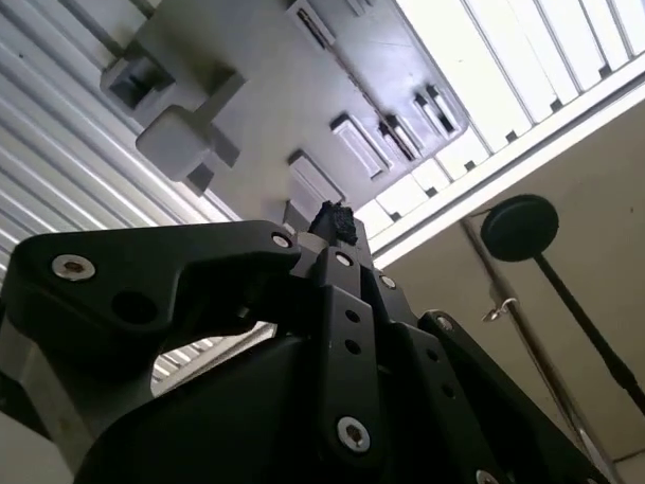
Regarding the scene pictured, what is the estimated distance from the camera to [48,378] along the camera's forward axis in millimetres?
65

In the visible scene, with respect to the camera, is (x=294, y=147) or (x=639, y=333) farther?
(x=639, y=333)

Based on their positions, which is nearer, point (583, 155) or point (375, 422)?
point (375, 422)

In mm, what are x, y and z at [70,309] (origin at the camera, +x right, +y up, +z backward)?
(-38, -10, -63)

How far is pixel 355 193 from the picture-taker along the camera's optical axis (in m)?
0.37

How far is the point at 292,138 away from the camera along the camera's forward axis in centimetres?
34.3

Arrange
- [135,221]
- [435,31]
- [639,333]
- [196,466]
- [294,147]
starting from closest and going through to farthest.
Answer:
[196,466], [435,31], [294,147], [135,221], [639,333]

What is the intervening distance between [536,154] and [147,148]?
0.31 meters

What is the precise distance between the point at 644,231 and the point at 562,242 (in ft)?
0.83

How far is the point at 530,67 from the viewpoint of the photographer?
31.9 cm

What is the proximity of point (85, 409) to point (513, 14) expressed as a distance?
350mm

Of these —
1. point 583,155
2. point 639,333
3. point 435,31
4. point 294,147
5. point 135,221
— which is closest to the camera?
point 435,31

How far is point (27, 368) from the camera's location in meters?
0.07

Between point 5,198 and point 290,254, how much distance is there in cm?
39.6

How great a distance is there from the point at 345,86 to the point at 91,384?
29.7 centimetres

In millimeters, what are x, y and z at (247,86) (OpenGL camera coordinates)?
(-58, 120, -322)

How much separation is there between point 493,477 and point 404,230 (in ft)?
1.13

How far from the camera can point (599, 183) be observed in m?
1.21

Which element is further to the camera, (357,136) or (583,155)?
(583,155)

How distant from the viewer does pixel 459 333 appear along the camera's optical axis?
0.361ft

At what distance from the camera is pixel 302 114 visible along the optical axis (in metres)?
0.33

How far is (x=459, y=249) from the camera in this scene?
1.35m

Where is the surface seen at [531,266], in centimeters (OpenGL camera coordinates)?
(70.5, -8.2, -140.0)
